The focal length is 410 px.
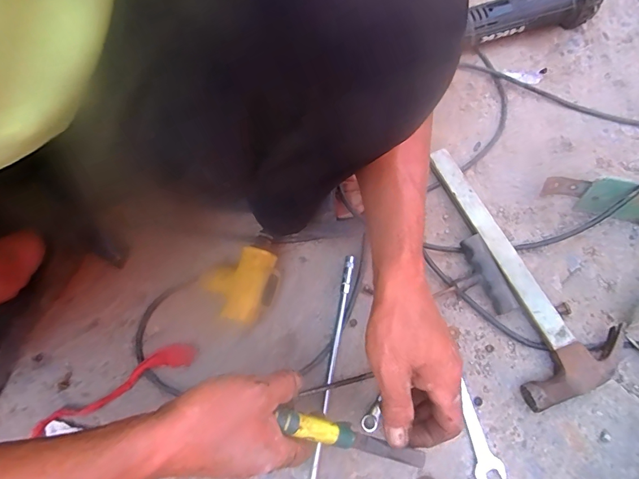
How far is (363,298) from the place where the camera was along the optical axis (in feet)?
1.602

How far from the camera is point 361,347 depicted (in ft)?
1.508

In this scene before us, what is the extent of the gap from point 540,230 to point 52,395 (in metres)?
0.614

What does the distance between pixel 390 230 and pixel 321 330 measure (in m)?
0.187

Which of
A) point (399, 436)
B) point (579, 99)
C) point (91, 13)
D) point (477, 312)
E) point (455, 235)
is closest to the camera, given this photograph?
point (91, 13)

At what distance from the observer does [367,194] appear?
37.1 centimetres

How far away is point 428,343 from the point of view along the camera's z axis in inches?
12.29

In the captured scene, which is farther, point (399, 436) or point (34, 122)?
point (399, 436)

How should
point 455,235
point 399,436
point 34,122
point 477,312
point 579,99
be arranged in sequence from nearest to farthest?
point 34,122
point 399,436
point 477,312
point 455,235
point 579,99

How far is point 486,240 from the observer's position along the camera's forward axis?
0.483m

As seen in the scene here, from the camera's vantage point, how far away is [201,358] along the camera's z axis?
472 mm

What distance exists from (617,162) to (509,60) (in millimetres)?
230

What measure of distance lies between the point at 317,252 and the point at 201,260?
0.496 ft

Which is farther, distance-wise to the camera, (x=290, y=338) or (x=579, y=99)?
(x=579, y=99)

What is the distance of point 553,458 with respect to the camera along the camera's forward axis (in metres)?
0.393

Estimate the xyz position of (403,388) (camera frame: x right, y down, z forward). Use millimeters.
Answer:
(66, 116, 315)

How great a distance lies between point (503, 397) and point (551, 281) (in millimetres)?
155

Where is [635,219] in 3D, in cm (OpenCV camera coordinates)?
(39.7, -2.5, 49.4)

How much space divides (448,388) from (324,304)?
0.678 feet

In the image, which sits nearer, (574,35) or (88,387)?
(88,387)

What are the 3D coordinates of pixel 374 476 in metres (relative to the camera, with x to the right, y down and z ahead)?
(0.055, 0.237, 0.404)

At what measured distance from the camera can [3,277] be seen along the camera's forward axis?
45.6 cm

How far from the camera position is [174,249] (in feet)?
1.778
